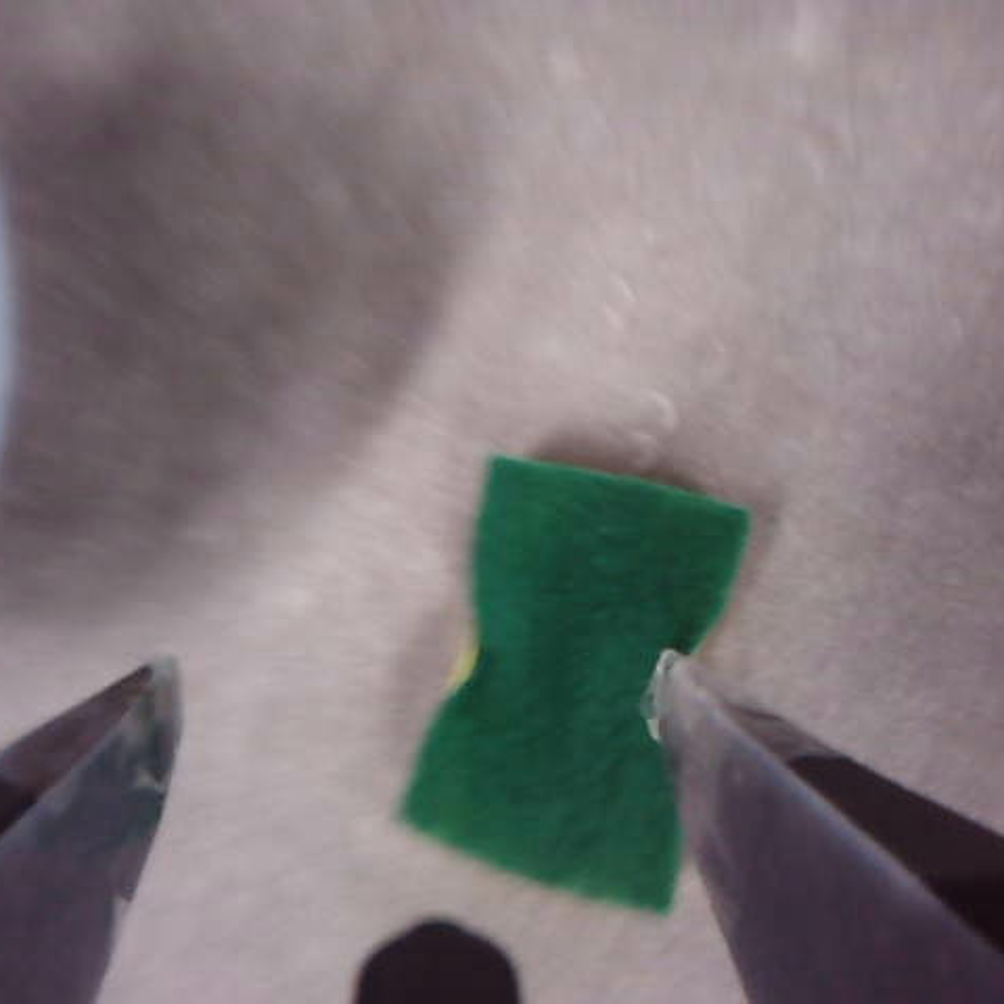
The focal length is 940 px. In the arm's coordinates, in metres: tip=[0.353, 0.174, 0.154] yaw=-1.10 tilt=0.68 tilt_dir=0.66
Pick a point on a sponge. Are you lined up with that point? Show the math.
Sponge: at (578, 674)
Going straight down, the gripper lands at: (481, 727)
Error right in the image ≈ 0.023 m
Error up in the image ≈ 0.013 m
Image right, in the arm's axes = (cos(yaw), sin(yaw)) = (cos(-1.10), sin(-1.10)) = (0.454, -0.891)
Image up, in the arm's axes = (-sin(yaw), cos(yaw)) = (0.891, 0.454)
Move = error right * image right + error up * image up = 0.023 * (0.454, -0.891) + 0.013 * (0.891, 0.454) = (0.022, -0.015) m
New position = tip + move = (0.353, 0.174) + (0.022, -0.015) = (0.375, 0.159) m
Distance to move = sqrt(0.022^2 + (-0.015)^2) = 0.027 m
Lined up (within 0.02 m)? 0.027 >= 0.02, so no
